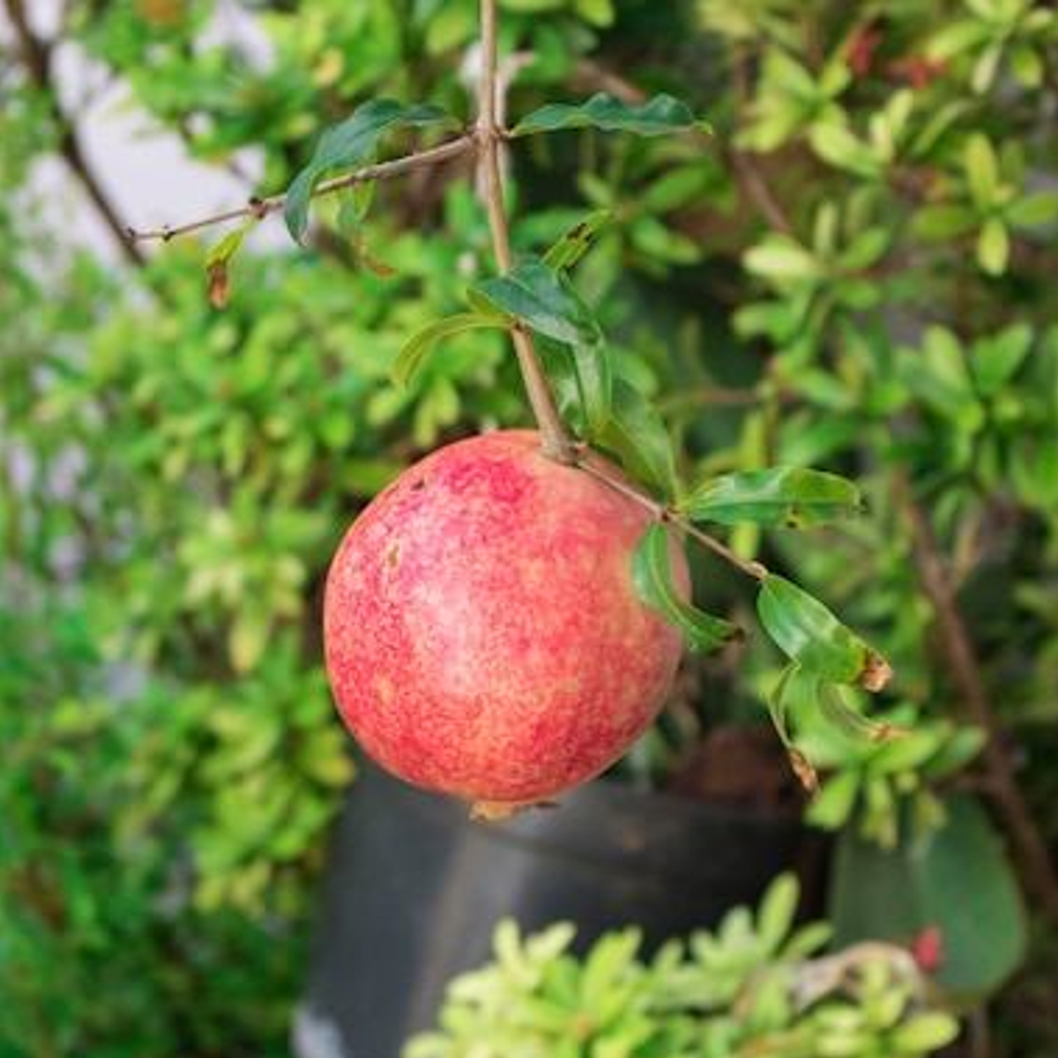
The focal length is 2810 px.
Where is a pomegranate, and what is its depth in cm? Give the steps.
Location: (495, 626)
Opposite edges: (473, 439), (520, 808)
Size in pixels = sqrt((520 - 473)^2 + (808 - 439)^2) = 372 px
Real size: about 9.4 cm
Depth = focal length * real size / size in pixels = 2810 * 9.4 / 372 = 71.0 cm
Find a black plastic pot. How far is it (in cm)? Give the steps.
Location: (495, 875)
Opposite edges: (311, 981), (796, 813)
Size in pixels = sqrt((796 - 311)^2 + (981 - 813)^2) = 513 px
Real size: about 23.5 cm
Depth = focal length * real size / size in pixels = 2810 * 23.5 / 513 = 128.7 cm
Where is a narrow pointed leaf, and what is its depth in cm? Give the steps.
Location: (615, 118)
Opposite edges: (515, 127), (707, 124)
Size in pixels = sqrt((707 - 515)^2 + (127 - 124)^2) = 192 px
Real size: about 4.9 cm
Depth = focal length * real size / size in pixels = 2810 * 4.9 / 192 = 71.7 cm
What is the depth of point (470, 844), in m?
1.276
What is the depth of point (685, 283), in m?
1.311
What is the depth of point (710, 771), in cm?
125.2
